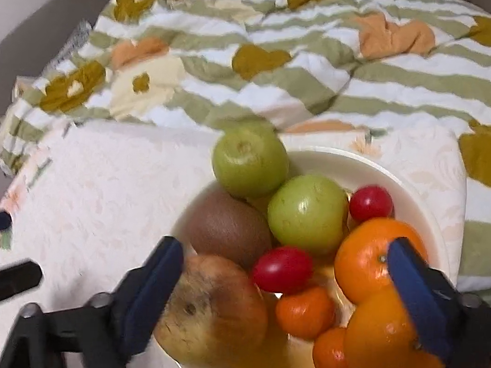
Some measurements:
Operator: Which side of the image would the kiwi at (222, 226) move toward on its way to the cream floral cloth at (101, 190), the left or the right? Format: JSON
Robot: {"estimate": "left"}
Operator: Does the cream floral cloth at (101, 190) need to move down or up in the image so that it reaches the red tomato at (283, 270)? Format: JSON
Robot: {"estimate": "down"}
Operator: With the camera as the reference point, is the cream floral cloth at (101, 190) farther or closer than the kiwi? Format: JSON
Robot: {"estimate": "farther"}
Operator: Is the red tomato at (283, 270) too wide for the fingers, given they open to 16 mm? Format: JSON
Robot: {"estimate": true}
